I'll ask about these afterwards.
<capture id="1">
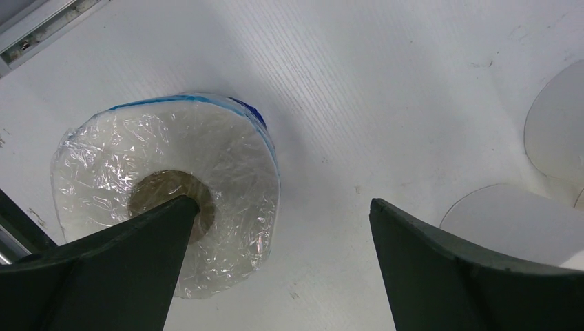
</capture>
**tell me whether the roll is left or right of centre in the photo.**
Left.

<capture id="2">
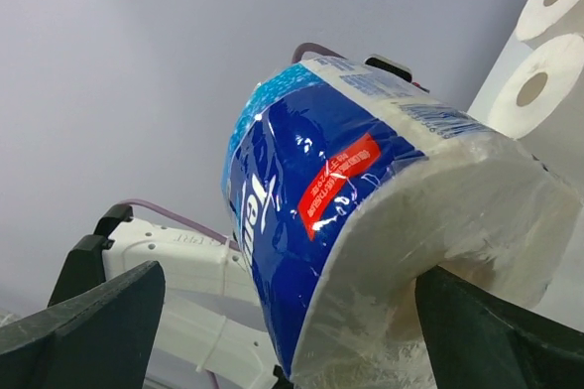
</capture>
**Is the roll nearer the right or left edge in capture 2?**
Right.

